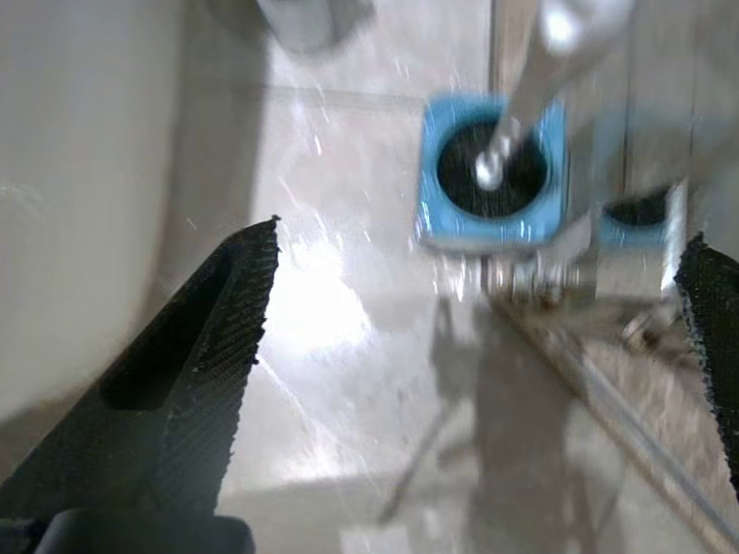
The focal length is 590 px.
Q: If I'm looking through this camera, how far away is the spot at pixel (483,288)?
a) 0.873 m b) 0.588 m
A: b) 0.588 m
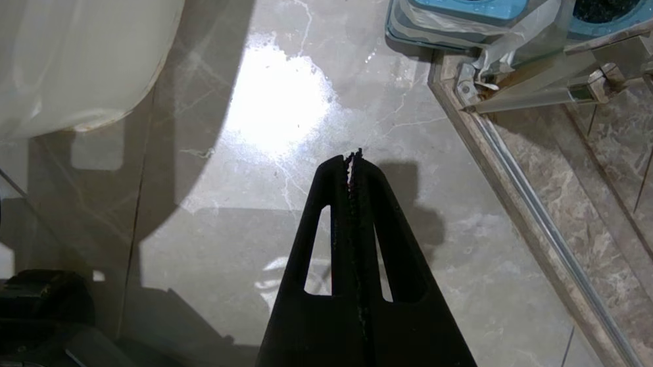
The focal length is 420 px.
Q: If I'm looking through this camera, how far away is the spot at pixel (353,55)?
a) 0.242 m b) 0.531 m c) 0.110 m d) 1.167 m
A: b) 0.531 m
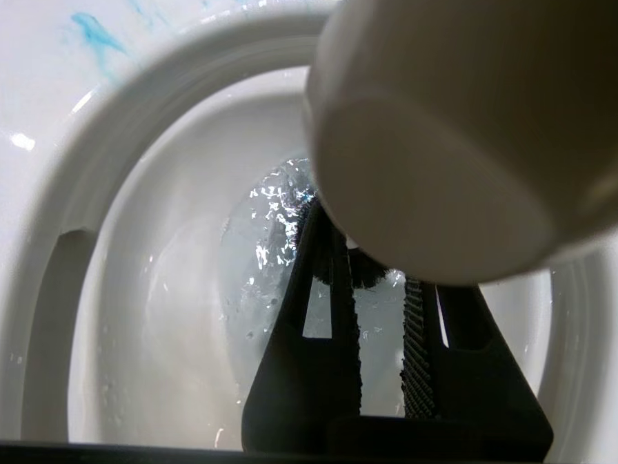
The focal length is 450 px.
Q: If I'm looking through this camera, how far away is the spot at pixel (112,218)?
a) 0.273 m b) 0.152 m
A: a) 0.273 m
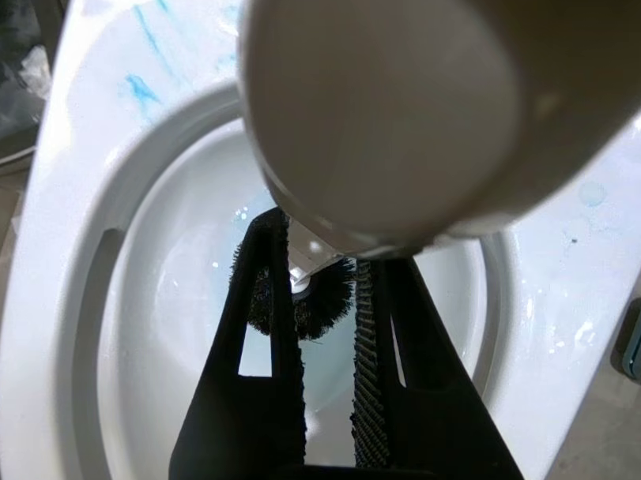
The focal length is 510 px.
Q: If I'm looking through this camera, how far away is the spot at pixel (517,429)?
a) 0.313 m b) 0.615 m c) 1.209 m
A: a) 0.313 m
